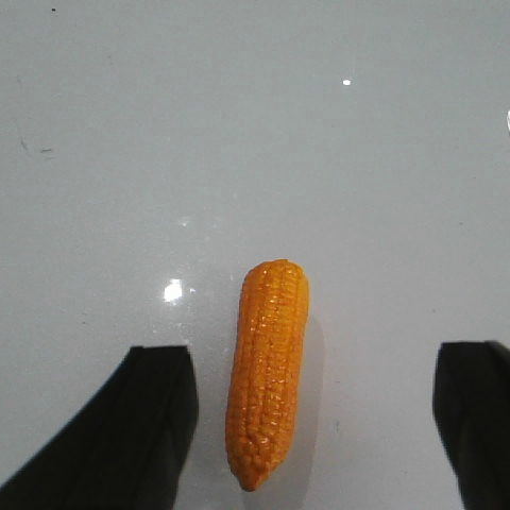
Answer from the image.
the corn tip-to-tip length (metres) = 0.133
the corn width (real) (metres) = 0.038
